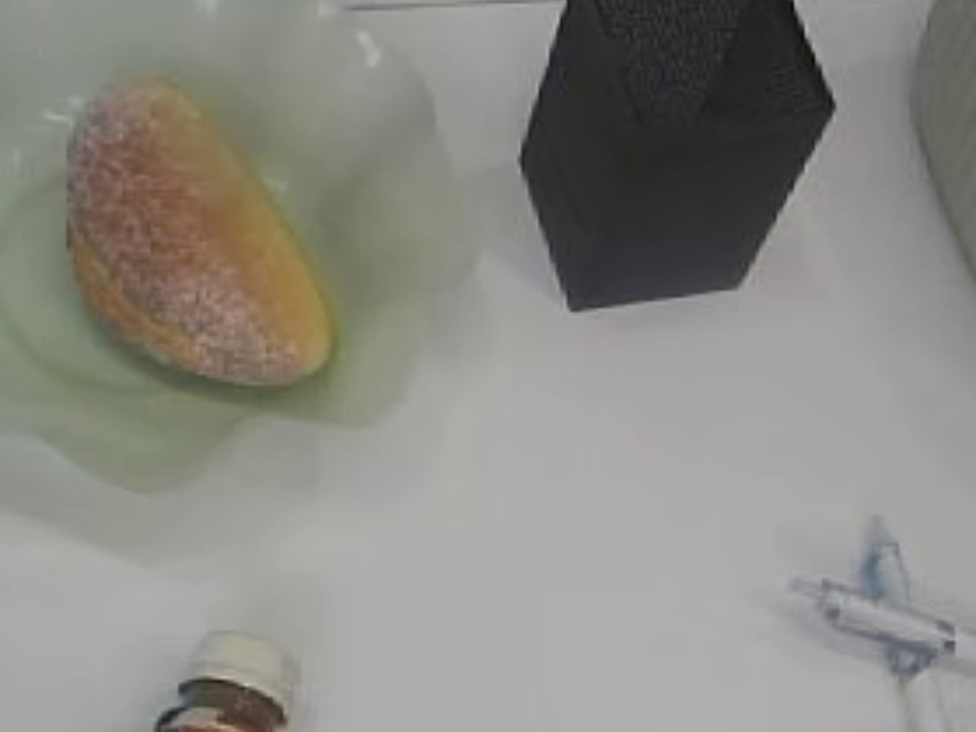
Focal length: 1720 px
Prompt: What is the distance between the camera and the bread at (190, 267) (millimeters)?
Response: Depth: 541mm.

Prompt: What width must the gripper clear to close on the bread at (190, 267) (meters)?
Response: Somewhere near 0.066m.

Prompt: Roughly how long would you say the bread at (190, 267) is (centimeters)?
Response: It comes to about 10.4cm.

